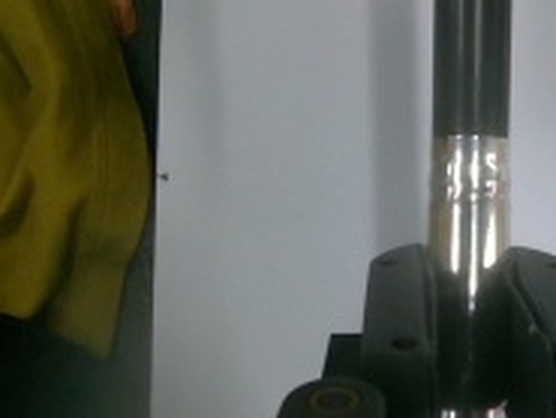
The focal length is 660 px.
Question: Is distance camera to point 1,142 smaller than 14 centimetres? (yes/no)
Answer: no

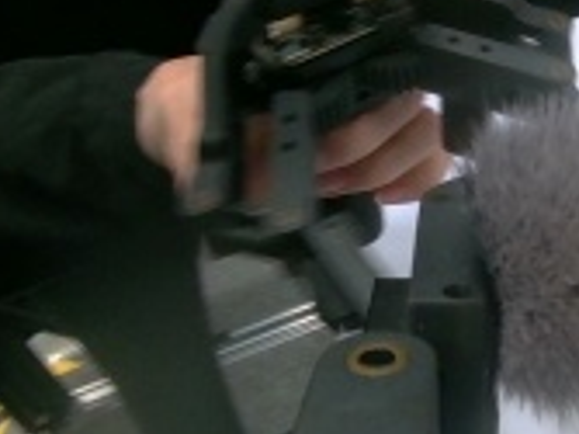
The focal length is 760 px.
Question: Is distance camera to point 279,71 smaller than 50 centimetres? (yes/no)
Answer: yes

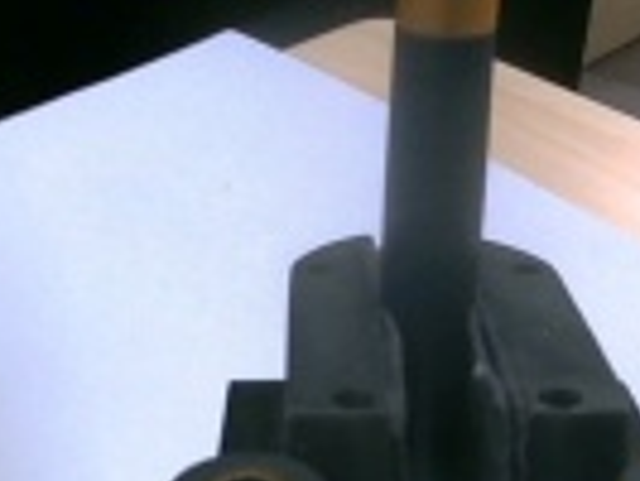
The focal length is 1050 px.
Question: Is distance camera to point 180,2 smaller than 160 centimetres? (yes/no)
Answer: yes

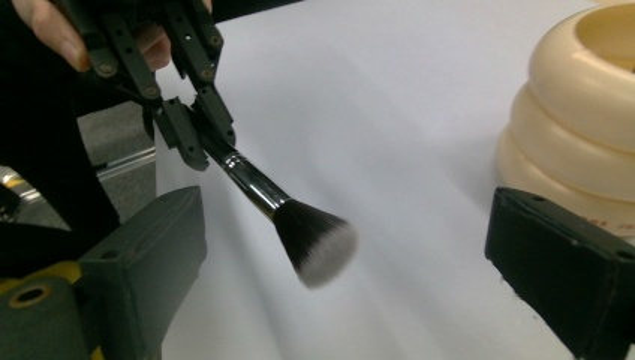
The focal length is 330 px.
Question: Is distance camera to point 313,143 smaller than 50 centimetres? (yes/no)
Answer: yes

